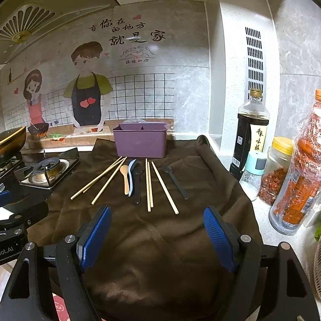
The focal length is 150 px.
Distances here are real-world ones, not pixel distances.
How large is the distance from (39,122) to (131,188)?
75.2 centimetres

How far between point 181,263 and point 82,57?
806 millimetres

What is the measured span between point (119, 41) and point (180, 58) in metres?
0.266

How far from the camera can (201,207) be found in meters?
0.313

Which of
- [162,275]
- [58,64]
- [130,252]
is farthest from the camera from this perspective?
[58,64]

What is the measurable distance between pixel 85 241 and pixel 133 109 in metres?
0.613

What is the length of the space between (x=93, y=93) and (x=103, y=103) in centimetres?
6.9

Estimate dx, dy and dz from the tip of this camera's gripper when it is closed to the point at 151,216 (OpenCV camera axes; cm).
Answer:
(-1.6, 7.0, 16.7)

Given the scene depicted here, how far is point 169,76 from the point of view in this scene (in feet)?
1.783

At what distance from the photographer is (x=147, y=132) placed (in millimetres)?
494

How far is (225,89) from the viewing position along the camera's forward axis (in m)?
0.378

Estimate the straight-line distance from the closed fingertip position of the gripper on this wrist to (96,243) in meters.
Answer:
0.064

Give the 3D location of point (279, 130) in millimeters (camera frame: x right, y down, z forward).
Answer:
(393, -106, 383)

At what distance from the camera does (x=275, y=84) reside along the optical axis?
329mm

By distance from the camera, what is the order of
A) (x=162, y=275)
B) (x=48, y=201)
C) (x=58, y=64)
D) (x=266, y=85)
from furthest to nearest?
(x=58, y=64), (x=266, y=85), (x=48, y=201), (x=162, y=275)

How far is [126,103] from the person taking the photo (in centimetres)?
60.5

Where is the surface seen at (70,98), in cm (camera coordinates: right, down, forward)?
(-43.4, -30.5, 60.0)

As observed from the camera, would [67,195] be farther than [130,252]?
Yes

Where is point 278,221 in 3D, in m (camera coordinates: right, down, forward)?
(0.246, 0.123, 0.227)

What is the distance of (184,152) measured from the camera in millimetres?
553

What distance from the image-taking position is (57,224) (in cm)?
25.4

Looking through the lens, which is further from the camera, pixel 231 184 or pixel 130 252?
pixel 231 184

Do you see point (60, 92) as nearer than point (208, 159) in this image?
No

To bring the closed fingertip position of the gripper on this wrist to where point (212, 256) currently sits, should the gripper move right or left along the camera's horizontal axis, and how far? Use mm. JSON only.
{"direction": "right", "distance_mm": 87}

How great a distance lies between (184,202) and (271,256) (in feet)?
0.912

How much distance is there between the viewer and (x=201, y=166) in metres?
0.472

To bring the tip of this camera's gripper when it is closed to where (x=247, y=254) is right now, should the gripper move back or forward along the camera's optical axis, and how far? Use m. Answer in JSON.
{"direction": "back", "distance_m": 0.071}
